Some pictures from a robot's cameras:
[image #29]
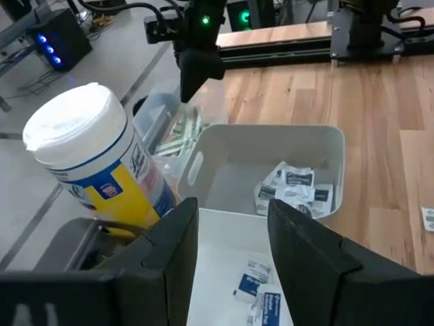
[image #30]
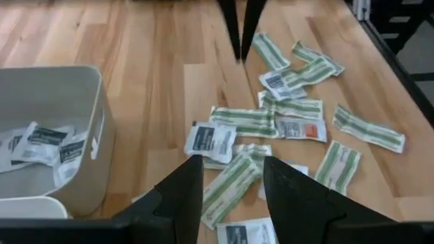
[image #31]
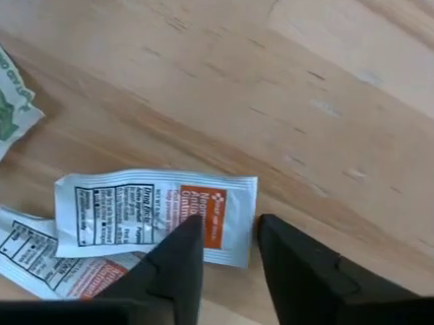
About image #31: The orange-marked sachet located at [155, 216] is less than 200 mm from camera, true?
yes
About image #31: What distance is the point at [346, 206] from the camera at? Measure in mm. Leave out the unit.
95
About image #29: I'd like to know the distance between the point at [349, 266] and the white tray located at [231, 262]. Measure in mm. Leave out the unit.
321
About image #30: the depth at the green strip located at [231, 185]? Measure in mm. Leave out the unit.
272
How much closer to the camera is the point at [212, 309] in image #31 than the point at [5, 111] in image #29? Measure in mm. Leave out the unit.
2809
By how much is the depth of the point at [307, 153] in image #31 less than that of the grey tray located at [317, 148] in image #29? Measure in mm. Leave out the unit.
311
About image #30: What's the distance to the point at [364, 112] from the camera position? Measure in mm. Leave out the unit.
339
